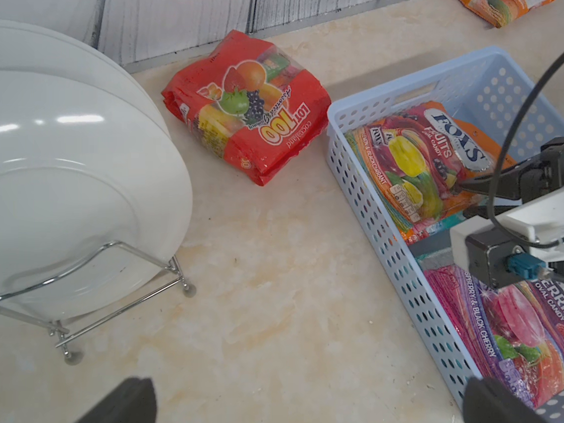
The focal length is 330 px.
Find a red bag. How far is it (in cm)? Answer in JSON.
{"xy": [250, 102], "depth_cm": 37.9}
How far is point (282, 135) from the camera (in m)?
0.373
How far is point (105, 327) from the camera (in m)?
0.323
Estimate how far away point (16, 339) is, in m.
0.314
